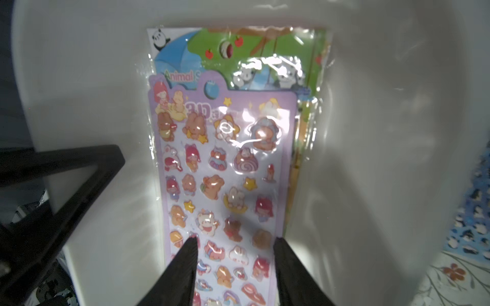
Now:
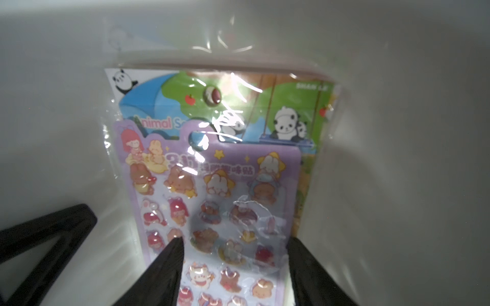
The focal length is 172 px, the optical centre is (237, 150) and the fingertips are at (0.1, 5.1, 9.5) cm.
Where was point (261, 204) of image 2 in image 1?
[261, 149]
